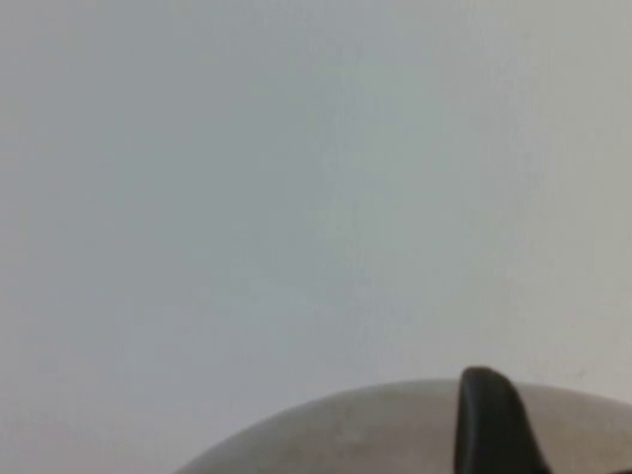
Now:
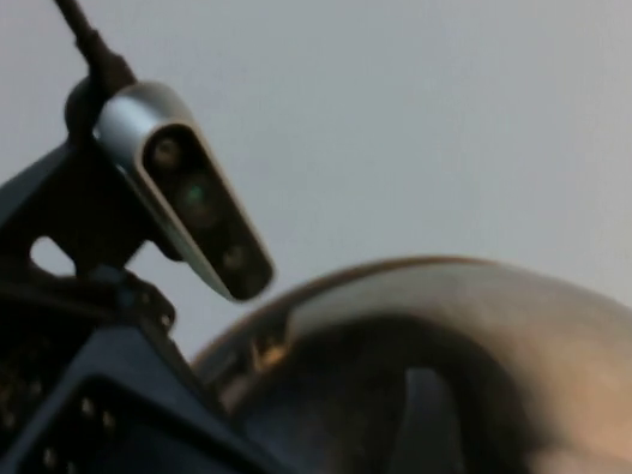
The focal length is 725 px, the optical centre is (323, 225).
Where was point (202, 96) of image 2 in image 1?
out of view
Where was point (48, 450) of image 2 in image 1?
out of view
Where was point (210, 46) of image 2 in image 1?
out of view
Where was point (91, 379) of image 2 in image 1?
out of view
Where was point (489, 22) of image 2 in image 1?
out of view
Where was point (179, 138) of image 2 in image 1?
moved
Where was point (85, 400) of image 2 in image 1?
out of view
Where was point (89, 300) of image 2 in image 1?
moved
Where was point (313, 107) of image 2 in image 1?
out of view
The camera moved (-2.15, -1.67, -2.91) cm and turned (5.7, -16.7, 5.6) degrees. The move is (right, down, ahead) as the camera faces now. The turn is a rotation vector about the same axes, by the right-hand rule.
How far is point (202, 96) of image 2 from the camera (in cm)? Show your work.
In image 1: out of view, so can't triangulate
Estimated depth ≈ 48.1 cm
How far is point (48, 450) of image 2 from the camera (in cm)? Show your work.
In image 1: out of view, so can't triangulate
Estimated depth ≈ 13.8 cm
